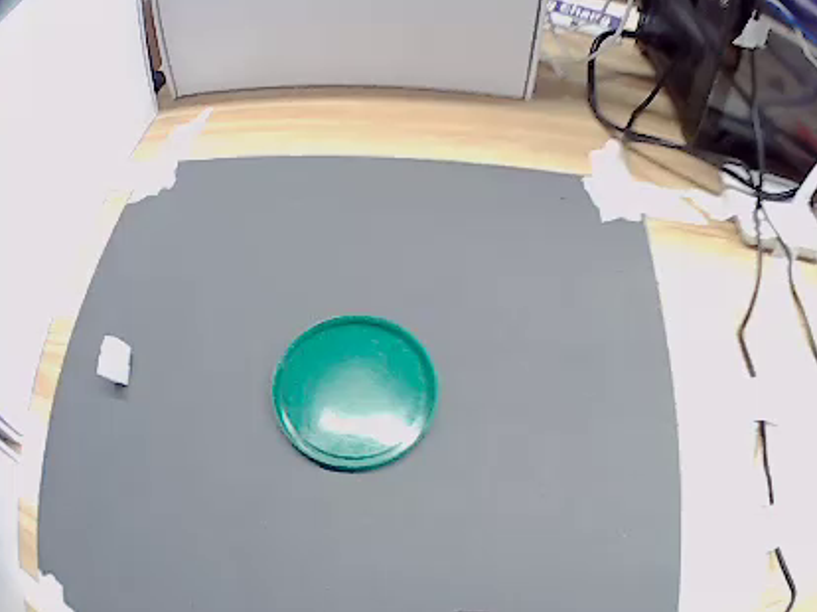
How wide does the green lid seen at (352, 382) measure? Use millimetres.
85
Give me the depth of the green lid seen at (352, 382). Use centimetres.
29.2
